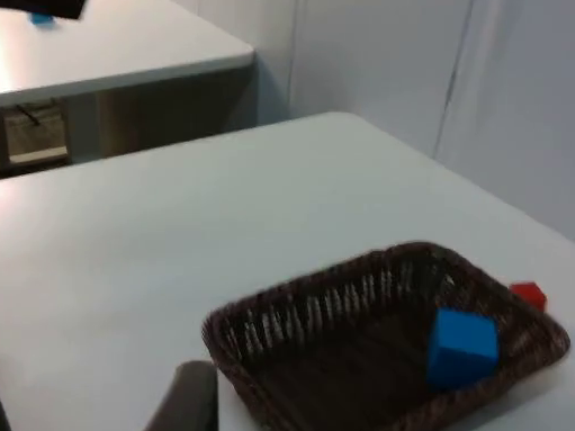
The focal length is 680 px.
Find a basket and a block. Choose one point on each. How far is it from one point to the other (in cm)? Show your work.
Basket: pixel (310, 298), depth: about 66.6 cm
Block: pixel (461, 349), depth: about 59.6 cm
Difference in the image plane: about 12.6 cm
Depth difference = 66.6 - 59.6 = 7.0 cm
Total distance = sqrt(difference in the image plane^2 + depth difference^2) = sqrt(12.6^2 + 7.0^2) = 14.4 cm
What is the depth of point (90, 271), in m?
0.771
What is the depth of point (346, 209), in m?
0.907
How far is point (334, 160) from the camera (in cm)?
102.6
